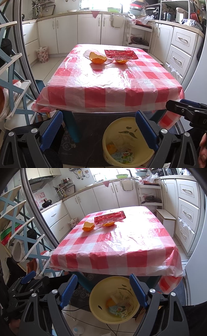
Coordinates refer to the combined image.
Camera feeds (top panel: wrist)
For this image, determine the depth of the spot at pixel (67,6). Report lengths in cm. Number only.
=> 131
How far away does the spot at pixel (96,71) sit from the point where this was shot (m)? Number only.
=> 0.32
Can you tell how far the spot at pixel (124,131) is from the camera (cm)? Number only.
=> 43
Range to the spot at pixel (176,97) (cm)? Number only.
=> 26
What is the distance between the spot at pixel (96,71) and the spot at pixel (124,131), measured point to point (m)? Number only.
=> 0.34
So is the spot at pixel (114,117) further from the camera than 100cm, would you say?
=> No.
